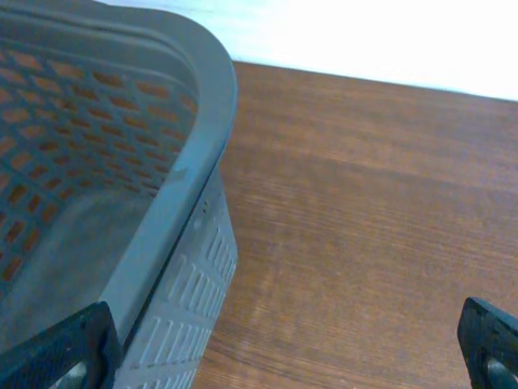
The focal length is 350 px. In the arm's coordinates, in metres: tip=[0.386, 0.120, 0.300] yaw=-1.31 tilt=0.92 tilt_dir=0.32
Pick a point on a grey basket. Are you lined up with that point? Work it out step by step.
Grey basket: at (90, 88)
Where the gripper would land if lowered vertically: (308, 358)
Gap right in the image ≈ -0.158 m
Gap up in the image ≈ 0.179 m
Image right, in the arm's axes = (cos(yaw), sin(yaw)) = (cos(-1.31), sin(-1.31)) = (0.258, -0.966)
Image up, in the arm's axes = (-sin(yaw), cos(yaw)) = (0.966, 0.258)
Move = gap right × image right + gap up × image up = -0.158 × (0.258, -0.966) + 0.179 × (0.966, 0.258) = (0.132, 0.199) m
New position = tip + move = (0.386, 0.120) + (0.132, 0.199) = (0.518, 0.319) m
Distance to move = √(0.132² + 0.199²) = 0.239 m
Lined up (within 0.02 m)? 0.239 ≥ 0.02, so no
